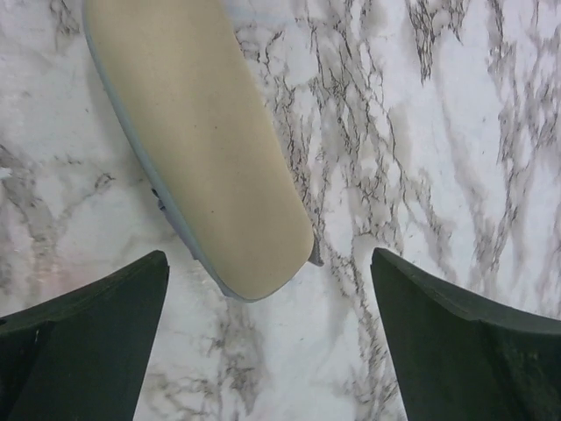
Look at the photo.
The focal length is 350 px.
1. How far is the point at (339, 161) from where the picture was taken?
Estimated at 0.273 m.
2. Find the distance between the case at (202, 149) and the camera.
It's about 0.166 m away.
3. Estimate the real-world distance between the case at (202, 149) and the point at (264, 167).
Somewhere around 0.033 m.
4. In this image, is the point at (52, 34) over 0.45 m away from the camera? (Y/N)
N.
5. Depth estimate for the point at (133, 48), please.
The camera is 0.151 m from the point at (133, 48).
6. How far away does the point at (10, 160) sit from the point where this was shot?
Maybe 0.194 m.
7. Is it the point at (264, 167) or the point at (384, 263) that's closer to the camera?
Looks like the point at (384, 263).
8. what's the real distance the point at (339, 161) to the point at (384, 263)
It's about 0.154 m.
